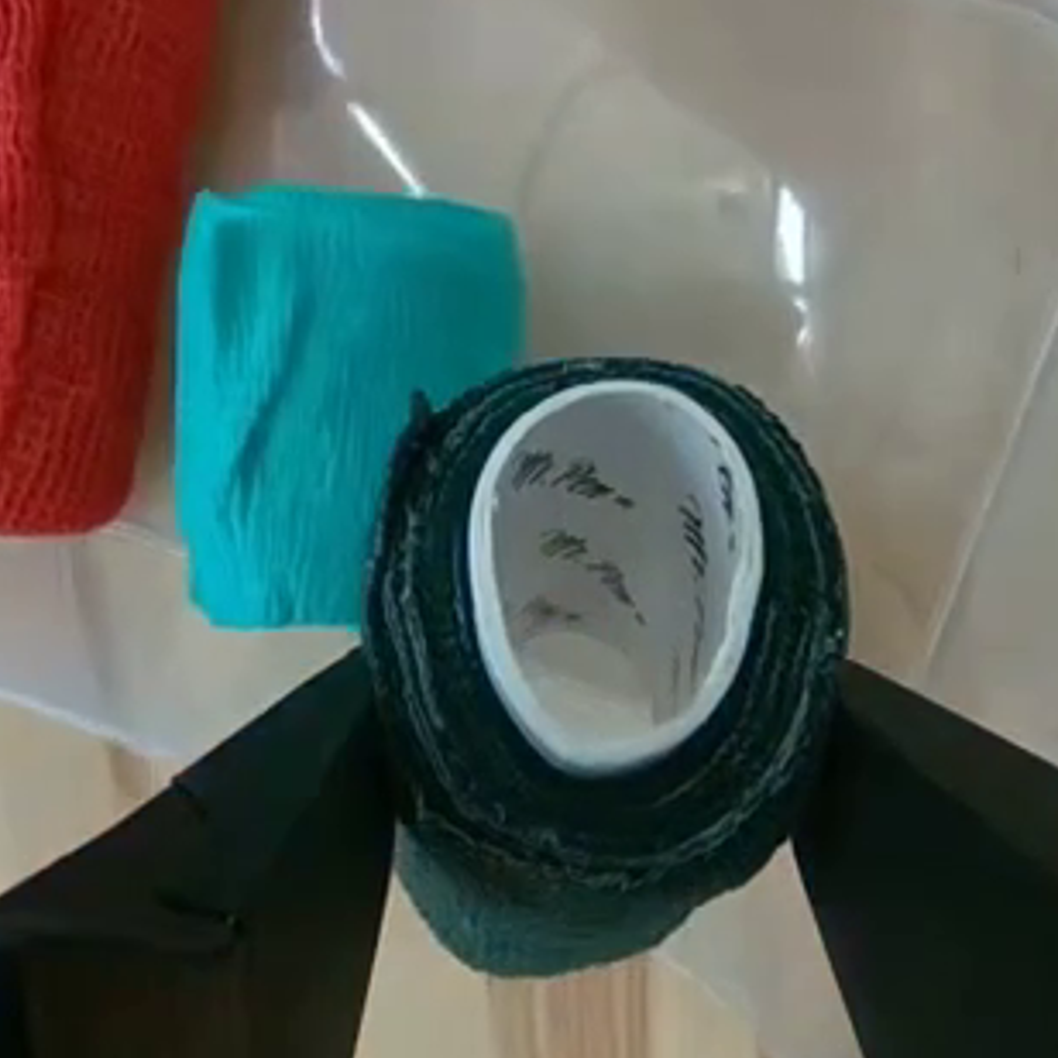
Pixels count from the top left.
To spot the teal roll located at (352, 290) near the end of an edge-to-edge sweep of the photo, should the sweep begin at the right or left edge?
Right.
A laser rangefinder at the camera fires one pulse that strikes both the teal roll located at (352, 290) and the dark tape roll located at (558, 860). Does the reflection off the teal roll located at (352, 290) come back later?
Yes.
